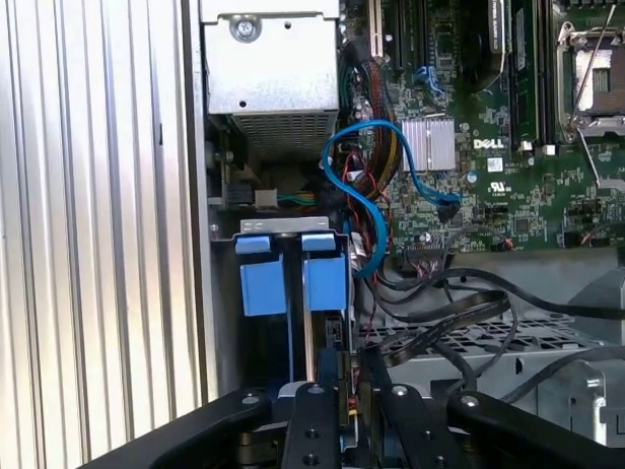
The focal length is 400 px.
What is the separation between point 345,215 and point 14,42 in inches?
12.59

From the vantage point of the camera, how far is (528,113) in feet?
1.06

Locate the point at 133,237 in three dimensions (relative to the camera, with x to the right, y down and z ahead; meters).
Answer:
(-0.155, 0.002, 0.348)

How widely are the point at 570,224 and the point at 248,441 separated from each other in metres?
0.35

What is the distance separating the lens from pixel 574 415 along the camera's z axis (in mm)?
225

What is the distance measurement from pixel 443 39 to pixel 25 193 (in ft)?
1.24

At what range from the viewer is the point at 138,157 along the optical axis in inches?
13.71

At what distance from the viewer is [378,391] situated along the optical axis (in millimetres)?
114

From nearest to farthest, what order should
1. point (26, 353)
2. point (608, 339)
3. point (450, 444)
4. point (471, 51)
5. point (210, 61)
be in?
point (450, 444)
point (210, 61)
point (608, 339)
point (471, 51)
point (26, 353)

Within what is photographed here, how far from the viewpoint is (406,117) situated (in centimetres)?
33.6

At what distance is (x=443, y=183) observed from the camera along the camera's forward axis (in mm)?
341

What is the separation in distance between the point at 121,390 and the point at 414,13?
40.8 centimetres

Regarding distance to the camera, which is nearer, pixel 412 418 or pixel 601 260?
pixel 412 418

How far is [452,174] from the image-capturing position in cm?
34.1

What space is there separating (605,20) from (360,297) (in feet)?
1.04

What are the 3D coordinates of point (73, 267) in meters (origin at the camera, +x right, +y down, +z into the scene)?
(-0.206, 0.028, 0.345)

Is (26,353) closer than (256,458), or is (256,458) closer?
(256,458)

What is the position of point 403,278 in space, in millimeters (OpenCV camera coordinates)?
(78, 38, 344)

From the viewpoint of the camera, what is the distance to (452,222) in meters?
0.34

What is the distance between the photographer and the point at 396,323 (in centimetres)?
35.7

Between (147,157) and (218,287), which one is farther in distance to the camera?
(147,157)

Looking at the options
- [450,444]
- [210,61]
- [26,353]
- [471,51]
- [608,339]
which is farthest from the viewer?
[26,353]

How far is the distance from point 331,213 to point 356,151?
5.7 centimetres
